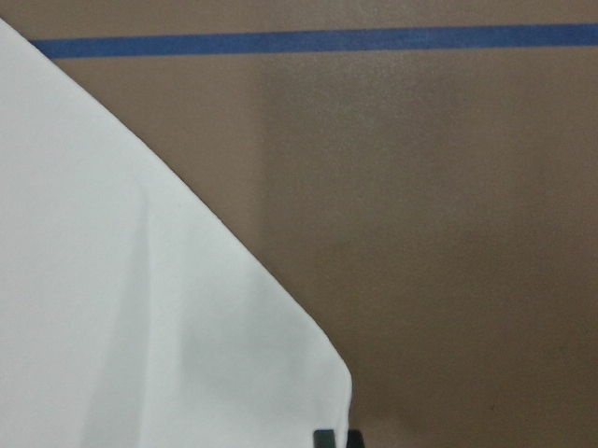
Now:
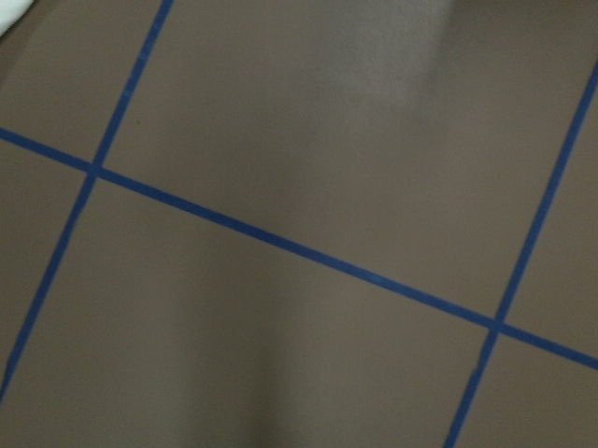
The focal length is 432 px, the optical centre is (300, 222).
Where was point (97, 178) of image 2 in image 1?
out of view
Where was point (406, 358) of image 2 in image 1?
[551, 169]
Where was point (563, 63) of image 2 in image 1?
out of view
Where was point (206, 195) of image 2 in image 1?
[53, 23]
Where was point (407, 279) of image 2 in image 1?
[482, 17]
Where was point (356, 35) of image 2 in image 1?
out of view
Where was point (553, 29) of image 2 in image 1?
out of view
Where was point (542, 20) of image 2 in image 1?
out of view
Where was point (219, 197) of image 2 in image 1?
[76, 16]
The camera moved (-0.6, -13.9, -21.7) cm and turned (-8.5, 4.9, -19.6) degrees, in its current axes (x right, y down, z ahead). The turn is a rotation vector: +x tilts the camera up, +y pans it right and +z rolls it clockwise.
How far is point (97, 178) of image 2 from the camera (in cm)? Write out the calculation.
In image 1: out of view, so can't triangulate
Estimated depth ≈ 39.9 cm
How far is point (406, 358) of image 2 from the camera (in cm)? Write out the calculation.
In image 1: (551, 169)
Lens distortion: small
Without the rotation = (551, 169) rotated by (8.5, -4.9, 19.6) degrees = (521, 187)
Parallax in y = 187 − 358 = -171 px
Pixels from centre = 187 − 222 = -35 px
Depth = (focal length × move down − pixels from centre × move ahead) / parallax = (432 × (-13.9) − (-35) × (-21.7)) / (-171) = (-6004.8 − 759.5) / (-171) = -6764.3 / (-171) = 39.6 cm
